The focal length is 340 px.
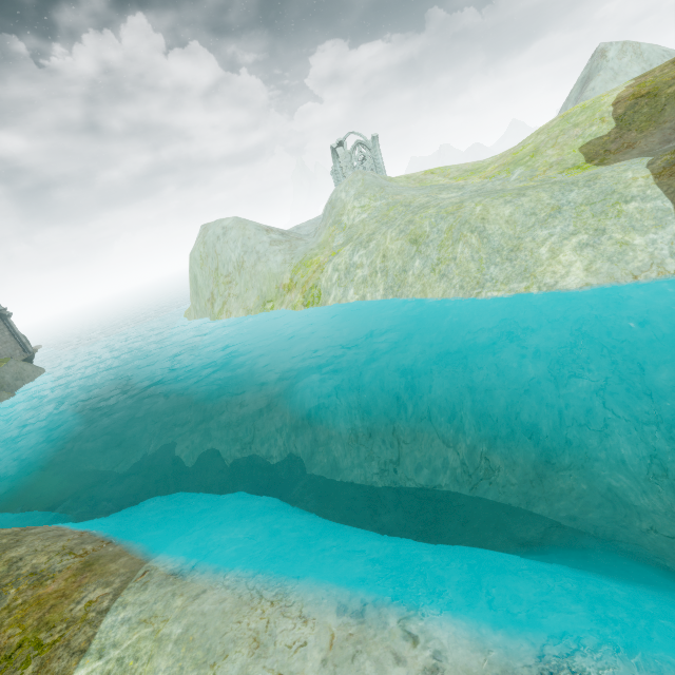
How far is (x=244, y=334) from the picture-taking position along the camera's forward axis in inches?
1083

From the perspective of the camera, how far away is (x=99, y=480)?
86.1ft

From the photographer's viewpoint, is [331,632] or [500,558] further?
[500,558]

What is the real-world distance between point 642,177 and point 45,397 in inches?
1927

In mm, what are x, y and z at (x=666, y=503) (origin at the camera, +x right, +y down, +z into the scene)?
(9065, 4583, 9312)

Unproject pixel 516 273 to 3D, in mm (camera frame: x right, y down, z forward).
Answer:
(7867, -2808, 14852)

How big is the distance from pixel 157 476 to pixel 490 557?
23674mm

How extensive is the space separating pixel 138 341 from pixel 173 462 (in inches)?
1281

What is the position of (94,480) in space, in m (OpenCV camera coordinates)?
(-18.76, 11.03, 26.05)

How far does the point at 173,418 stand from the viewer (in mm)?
28906

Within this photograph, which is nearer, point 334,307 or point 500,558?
point 500,558

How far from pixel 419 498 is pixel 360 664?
11.0 meters

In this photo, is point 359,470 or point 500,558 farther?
point 359,470

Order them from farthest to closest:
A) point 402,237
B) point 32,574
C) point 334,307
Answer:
1. point 334,307
2. point 402,237
3. point 32,574

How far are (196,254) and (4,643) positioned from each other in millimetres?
33022

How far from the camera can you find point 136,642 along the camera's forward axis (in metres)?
5.44

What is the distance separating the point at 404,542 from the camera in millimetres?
7062

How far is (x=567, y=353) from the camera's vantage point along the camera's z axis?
11945 mm

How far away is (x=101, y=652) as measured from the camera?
541 cm

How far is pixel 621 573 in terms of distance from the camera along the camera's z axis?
22.9 feet

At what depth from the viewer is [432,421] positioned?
14.6 metres

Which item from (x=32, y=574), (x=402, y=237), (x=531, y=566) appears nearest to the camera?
(x=531, y=566)

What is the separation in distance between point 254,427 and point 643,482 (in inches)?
760
